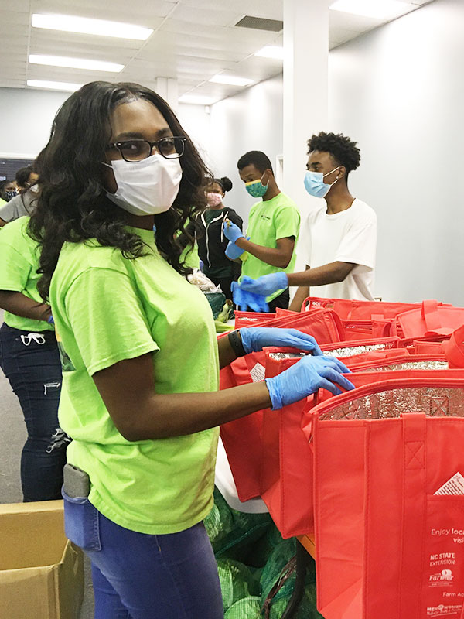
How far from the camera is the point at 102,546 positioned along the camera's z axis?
1.02m

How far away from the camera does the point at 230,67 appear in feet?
26.1

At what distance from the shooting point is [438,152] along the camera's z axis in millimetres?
5281

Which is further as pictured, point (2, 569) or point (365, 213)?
point (365, 213)

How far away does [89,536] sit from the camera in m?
1.01

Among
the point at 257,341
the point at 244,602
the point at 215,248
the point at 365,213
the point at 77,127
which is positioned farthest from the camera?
the point at 215,248

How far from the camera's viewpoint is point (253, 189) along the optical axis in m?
3.35

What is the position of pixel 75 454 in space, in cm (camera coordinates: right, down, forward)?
(-28, 26, 106)

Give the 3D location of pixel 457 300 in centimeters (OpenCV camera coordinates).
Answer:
(195, -8, 509)

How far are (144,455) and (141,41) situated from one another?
661cm

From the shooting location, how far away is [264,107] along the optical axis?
881 cm

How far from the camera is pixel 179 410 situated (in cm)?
95

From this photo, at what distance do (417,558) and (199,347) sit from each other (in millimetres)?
464

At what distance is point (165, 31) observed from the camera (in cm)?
627

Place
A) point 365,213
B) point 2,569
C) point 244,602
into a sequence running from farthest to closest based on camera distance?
1. point 365,213
2. point 2,569
3. point 244,602

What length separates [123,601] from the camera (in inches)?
41.2

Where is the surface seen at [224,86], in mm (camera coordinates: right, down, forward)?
(-115, -3491, 9227)

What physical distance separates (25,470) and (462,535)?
1.72 metres

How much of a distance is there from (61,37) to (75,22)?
2.10ft

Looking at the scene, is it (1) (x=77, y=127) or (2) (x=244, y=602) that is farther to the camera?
(2) (x=244, y=602)

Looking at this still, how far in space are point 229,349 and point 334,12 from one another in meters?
5.28

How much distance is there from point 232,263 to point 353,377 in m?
3.73

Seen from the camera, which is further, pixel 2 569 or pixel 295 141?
pixel 295 141
